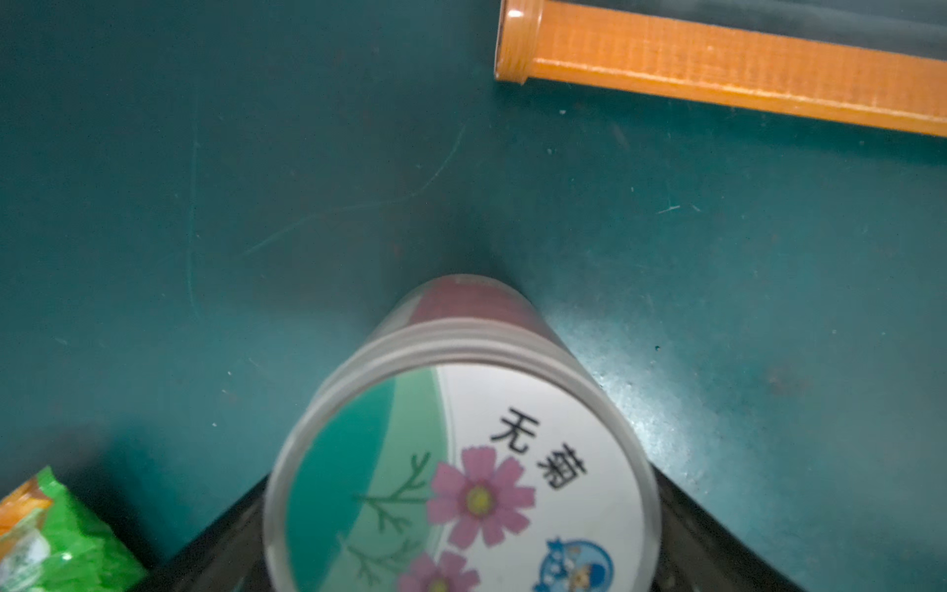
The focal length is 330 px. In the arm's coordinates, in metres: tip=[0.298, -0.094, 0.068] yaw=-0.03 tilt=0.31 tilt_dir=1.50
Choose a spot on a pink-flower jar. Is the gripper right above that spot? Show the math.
Pink-flower jar: at (461, 473)
Going straight down, the gripper lands at: (468, 473)
Gap right in the picture ≈ -0.002 m
Gap up in the picture ≈ 0.020 m
Picture right, in the arm's axes = (cos(yaw), sin(yaw)) = (cos(-0.03), sin(-0.03)) = (1.000, -0.030)
Picture up, in the arm's axes = (-sin(yaw), cos(yaw)) = (0.030, 1.000)
Move = gap right * picture right + gap up * picture up = -0.002 * (1.000, -0.030) + 0.020 * (0.030, 1.000) = (-0.001, 0.020) m
Goal = tip + move = (0.298, -0.094) + (-0.001, 0.020) = (0.297, -0.074) m
Distance to move = sqrt((-0.001)^2 + 0.020^2) = 0.02002 m
Lined up (within 0.02 m)? 0.02002 >= 0.02, so no
